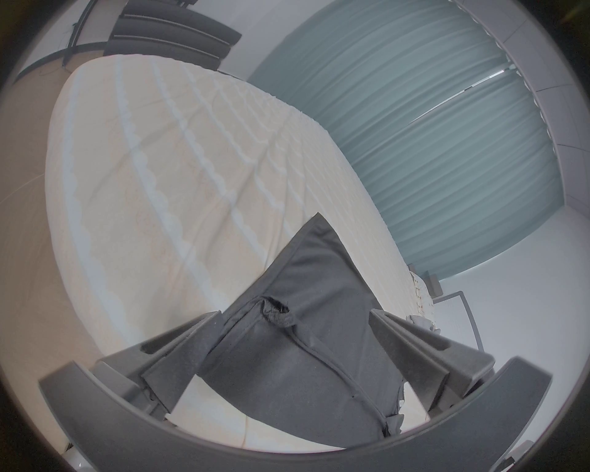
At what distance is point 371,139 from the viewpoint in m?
1.248

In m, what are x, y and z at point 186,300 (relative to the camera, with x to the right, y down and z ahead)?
(-0.088, 0.053, 0.111)

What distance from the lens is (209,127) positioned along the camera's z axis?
0.682 ft

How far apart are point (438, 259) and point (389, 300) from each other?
158.2 centimetres

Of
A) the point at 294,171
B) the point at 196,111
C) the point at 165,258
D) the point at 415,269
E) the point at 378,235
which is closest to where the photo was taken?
the point at 165,258

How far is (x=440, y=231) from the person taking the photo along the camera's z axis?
1279mm

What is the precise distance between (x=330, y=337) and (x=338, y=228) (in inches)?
10.25

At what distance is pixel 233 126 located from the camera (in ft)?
0.842

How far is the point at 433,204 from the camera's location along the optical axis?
1218 millimetres

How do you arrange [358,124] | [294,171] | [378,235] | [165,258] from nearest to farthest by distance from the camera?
[165,258]
[294,171]
[378,235]
[358,124]

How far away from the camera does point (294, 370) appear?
5.64 inches

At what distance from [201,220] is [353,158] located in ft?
5.225

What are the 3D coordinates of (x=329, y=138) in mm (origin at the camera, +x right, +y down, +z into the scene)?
(261, -726, 1058)

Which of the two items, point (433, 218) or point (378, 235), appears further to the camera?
point (433, 218)

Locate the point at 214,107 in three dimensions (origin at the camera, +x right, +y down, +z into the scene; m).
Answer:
(-0.154, -0.251, 0.238)

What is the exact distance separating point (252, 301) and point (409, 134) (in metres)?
1.709

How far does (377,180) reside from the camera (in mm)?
1376

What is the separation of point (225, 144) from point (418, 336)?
0.302 m

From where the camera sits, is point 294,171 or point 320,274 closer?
point 320,274

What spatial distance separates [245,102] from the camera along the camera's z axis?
0.334 metres

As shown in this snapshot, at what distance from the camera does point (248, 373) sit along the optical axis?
11.2 cm

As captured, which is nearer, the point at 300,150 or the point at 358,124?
the point at 300,150

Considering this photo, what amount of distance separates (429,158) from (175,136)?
174.1 cm
